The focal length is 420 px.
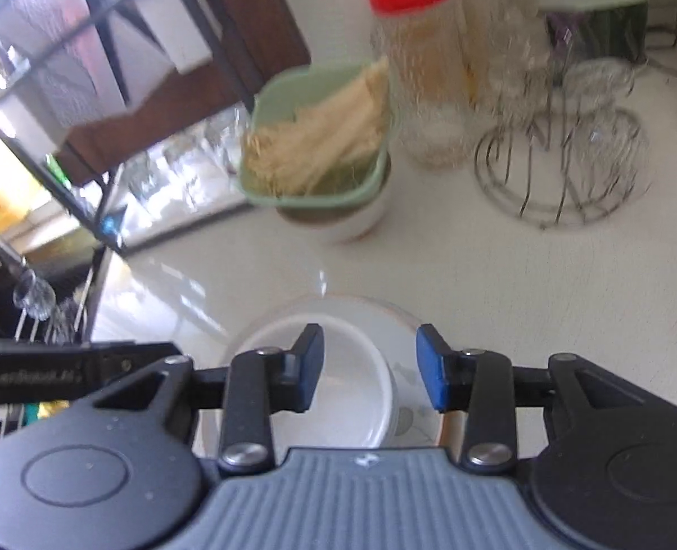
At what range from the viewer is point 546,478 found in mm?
49

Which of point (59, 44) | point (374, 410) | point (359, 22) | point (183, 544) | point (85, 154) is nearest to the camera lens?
point (183, 544)

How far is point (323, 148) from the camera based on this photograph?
321 mm

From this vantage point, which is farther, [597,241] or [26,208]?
[26,208]

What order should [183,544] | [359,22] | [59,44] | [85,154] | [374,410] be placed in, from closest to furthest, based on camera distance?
[183,544]
[374,410]
[59,44]
[359,22]
[85,154]

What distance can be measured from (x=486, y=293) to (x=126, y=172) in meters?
0.477

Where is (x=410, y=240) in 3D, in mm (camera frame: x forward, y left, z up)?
(391, -68, 33)

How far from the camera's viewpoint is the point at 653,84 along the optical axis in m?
0.374

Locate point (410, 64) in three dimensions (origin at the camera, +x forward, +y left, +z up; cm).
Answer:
(33.9, -6.4, 19.1)

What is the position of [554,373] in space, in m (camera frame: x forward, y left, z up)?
(0.082, -0.047, -0.023)

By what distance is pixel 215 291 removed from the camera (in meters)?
0.446

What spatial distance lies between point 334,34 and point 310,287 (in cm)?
31.7

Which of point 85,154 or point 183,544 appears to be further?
point 85,154

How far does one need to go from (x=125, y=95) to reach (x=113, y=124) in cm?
10.9

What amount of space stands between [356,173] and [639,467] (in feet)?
0.980

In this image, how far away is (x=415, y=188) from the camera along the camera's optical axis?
0.422 m

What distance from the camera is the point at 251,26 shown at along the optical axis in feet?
1.270

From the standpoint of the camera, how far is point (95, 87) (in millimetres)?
350

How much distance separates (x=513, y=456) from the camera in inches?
2.19

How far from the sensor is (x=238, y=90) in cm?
36.1

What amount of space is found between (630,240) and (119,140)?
603mm

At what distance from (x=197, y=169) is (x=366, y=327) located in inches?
13.47

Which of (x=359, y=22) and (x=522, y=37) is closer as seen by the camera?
(x=522, y=37)
